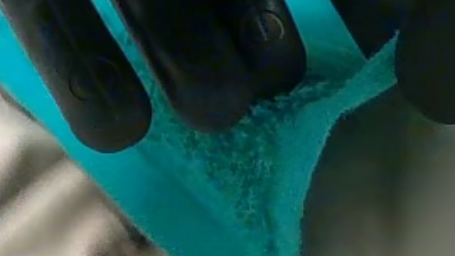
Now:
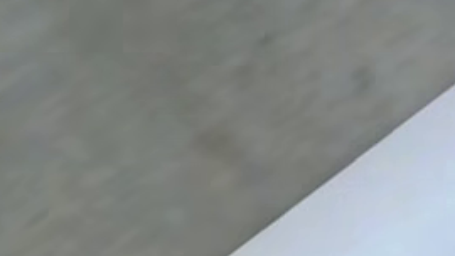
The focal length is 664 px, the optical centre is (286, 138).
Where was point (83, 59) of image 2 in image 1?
out of view
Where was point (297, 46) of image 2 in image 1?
out of view
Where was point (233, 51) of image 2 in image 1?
out of view
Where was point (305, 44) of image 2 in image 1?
out of view
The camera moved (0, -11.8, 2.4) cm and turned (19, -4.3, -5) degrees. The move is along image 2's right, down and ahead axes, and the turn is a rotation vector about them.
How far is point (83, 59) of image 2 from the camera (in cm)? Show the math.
Same point in image 1: out of view, so can't triangulate
Depth ~ 63.0 cm
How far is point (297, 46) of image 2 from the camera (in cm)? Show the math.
Same point in image 1: out of view, so can't triangulate
Depth ~ 72.3 cm
